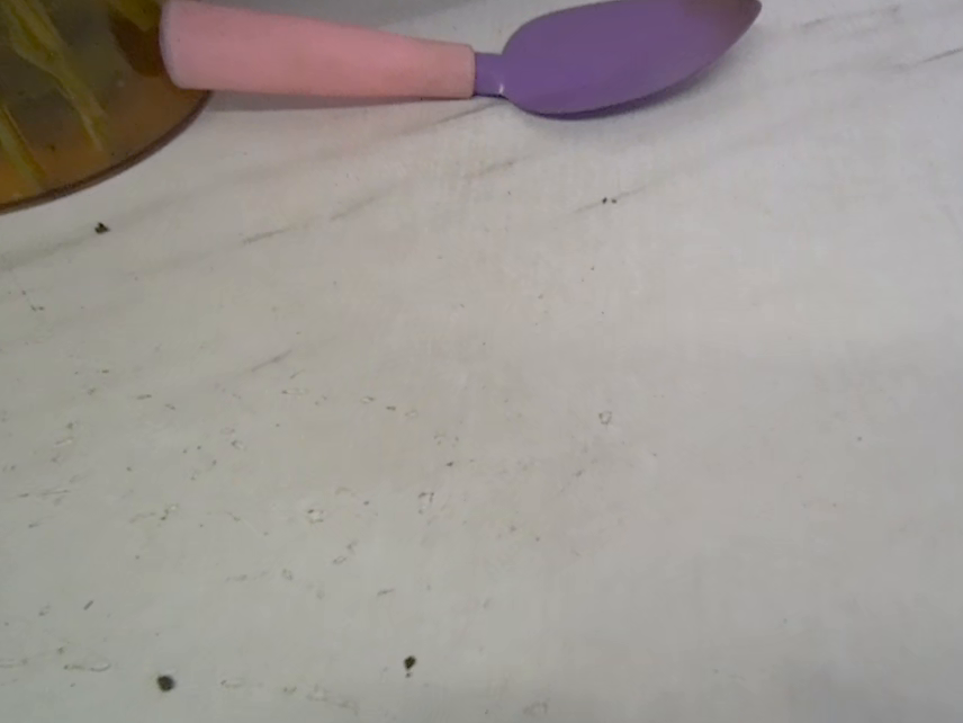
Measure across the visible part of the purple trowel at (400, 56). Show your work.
True span ≈ 19.4 cm
Endpoints: (164, 59), (722, 54)
Apparent span = sqrt((722 - 164)^2 + (59 - 54)^2) = 558 px
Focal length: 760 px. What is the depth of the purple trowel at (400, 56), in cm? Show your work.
Depth = focal length * true span / apparent span = 760 * 19.4 / 558 = 26.4 cm
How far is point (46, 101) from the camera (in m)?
0.234
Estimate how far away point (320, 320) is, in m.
0.215
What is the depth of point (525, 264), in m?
0.230
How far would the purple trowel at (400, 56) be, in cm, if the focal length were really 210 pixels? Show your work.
Depth = focal length * true span / apparent span = 210 * 19.4 / 558 = 7.3 cm
